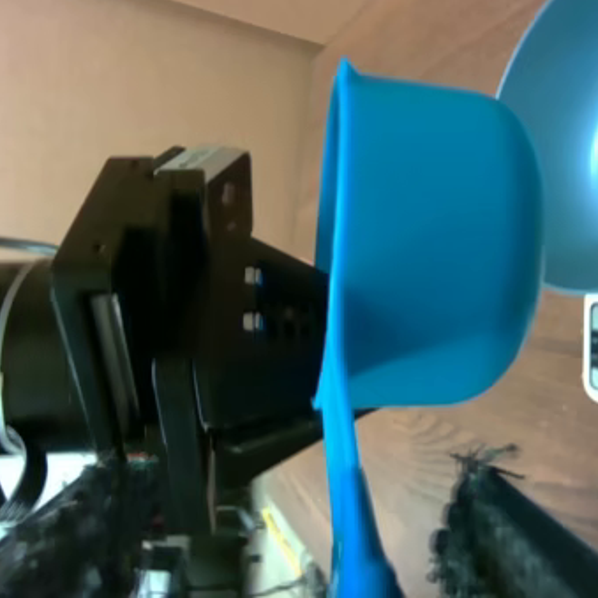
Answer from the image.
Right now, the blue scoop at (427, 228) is 2 inches from the gripper tips.
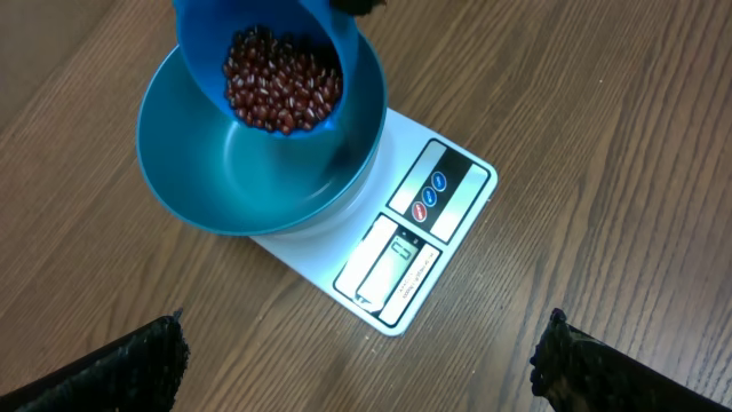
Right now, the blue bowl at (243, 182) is 9 inches from the gripper tips.
